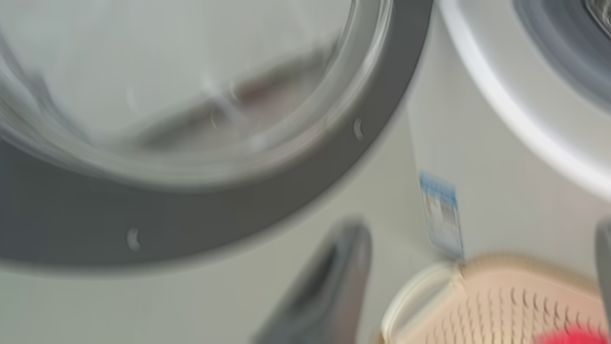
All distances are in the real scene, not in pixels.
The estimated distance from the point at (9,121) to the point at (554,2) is 41.0cm.
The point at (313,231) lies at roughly 90.3cm from the camera.
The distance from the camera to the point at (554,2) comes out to 48.3cm.
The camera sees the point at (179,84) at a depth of 40.7cm.
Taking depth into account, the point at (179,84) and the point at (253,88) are 5.3cm apart.
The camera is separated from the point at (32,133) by 39.6cm.
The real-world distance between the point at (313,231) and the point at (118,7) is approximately 56.7cm.
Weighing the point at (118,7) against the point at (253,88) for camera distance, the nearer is the point at (118,7).
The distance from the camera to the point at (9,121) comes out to 39.4cm.
